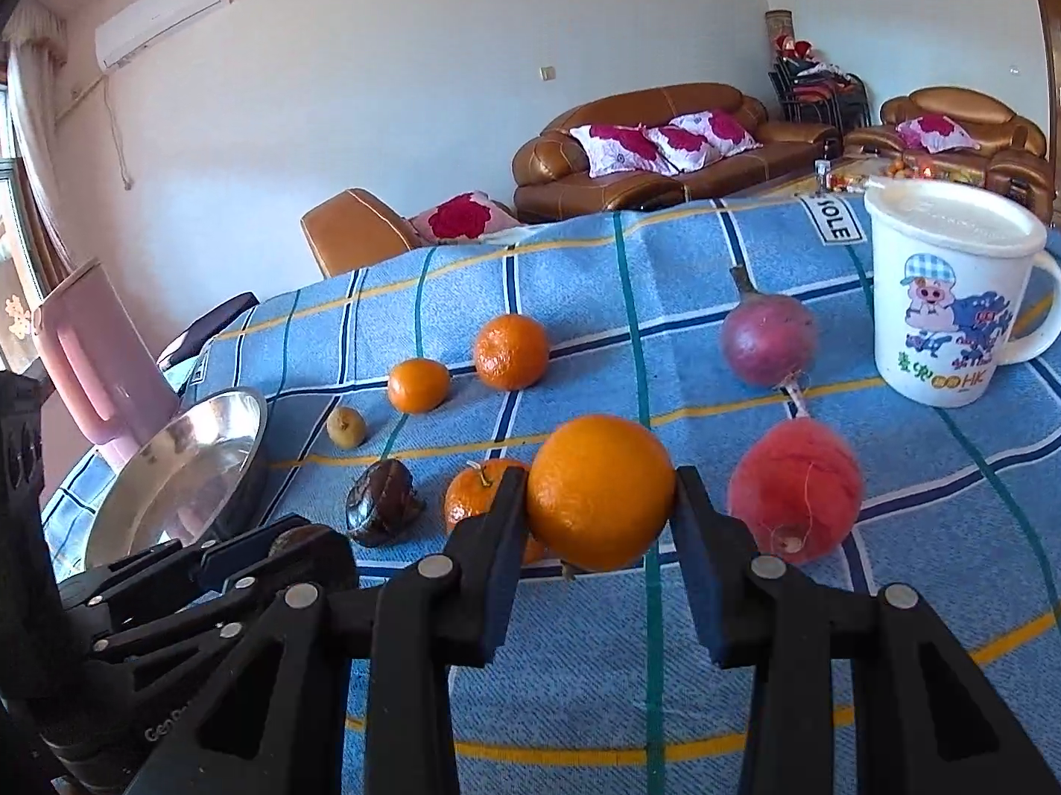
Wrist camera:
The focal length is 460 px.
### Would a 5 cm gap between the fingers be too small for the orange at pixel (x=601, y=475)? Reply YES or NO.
NO

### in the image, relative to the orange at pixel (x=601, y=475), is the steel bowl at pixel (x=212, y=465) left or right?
Left

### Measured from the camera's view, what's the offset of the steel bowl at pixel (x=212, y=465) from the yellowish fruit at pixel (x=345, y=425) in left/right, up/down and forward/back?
Left 16.3 cm, then down 4.7 cm, then forward 2.0 cm

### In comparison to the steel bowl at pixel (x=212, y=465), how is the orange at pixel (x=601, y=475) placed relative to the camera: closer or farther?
Closer

